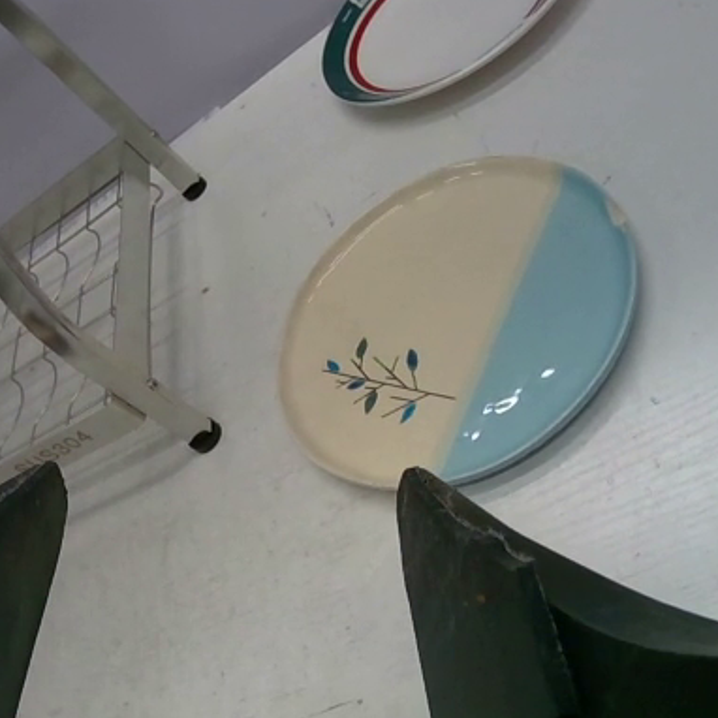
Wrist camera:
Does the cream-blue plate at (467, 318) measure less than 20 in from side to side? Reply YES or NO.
YES.
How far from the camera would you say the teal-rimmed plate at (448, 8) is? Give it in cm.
52.6 cm from the camera.
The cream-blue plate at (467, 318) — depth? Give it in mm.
Somewhere near 390 mm.
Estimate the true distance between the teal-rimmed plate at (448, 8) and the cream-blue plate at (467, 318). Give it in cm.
Around 27.7 cm.
